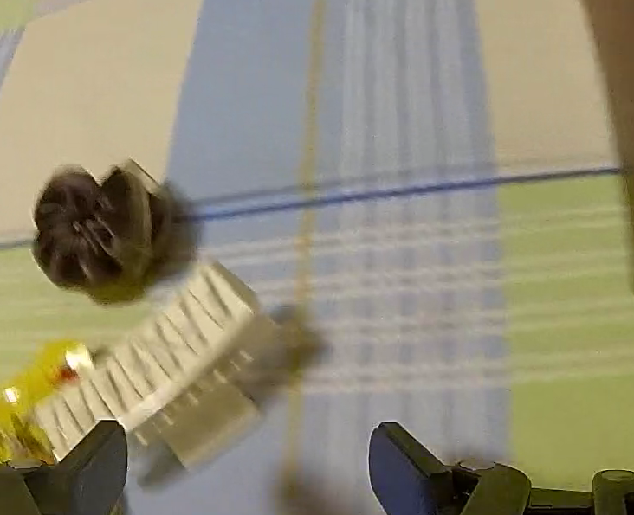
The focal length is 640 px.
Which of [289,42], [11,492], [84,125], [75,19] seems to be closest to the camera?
[11,492]

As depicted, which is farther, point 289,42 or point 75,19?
point 75,19

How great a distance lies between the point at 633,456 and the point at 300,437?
0.371 ft

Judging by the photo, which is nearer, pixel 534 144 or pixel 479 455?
pixel 479 455

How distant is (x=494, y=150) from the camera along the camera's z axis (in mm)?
242

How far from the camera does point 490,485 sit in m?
0.09

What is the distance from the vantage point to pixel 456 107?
0.836 ft

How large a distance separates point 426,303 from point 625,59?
0.11m

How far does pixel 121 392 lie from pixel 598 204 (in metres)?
0.18

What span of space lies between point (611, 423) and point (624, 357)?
22mm

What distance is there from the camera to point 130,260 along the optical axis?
9.92 inches

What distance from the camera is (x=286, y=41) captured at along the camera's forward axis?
301mm

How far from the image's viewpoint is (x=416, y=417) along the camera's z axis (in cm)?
21.0

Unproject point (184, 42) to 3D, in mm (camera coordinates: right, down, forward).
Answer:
(-68, -114, 325)

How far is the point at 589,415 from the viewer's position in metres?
0.19

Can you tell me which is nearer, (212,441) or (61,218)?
(212,441)

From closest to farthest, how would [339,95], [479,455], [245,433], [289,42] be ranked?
[479,455] < [245,433] < [339,95] < [289,42]

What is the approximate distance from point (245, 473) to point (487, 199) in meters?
0.13

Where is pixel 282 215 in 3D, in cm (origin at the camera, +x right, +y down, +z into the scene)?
(-1.4, -1.7, 26.1)

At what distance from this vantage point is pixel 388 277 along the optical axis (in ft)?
0.77

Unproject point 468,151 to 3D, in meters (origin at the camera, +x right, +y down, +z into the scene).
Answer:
(0.059, -0.041, 0.245)

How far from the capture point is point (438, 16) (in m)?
0.28

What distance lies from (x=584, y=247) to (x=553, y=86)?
0.233 feet
